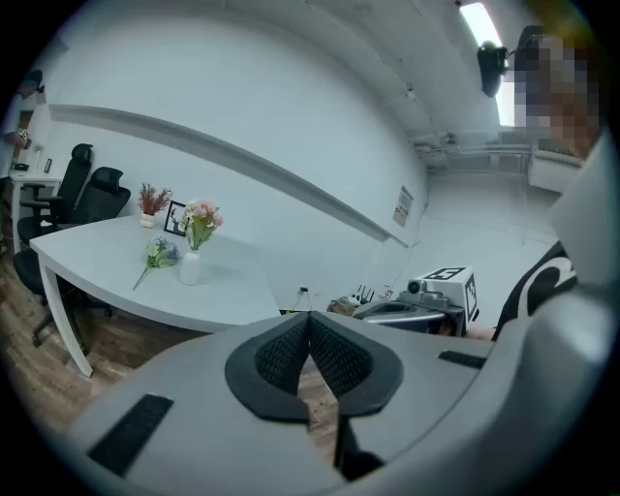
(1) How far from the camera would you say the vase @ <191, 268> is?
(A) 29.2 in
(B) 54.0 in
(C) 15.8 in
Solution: (C) 15.8 in
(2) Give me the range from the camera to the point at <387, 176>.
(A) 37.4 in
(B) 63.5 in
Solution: (B) 63.5 in
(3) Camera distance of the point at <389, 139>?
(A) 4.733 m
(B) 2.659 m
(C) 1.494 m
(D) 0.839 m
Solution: (C) 1.494 m
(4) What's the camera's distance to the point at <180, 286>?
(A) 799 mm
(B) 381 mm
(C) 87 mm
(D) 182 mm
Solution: (B) 381 mm
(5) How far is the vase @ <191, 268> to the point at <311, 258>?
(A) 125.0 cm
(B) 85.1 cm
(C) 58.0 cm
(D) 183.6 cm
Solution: (A) 125.0 cm
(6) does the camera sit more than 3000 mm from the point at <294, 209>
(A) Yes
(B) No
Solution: (B) No
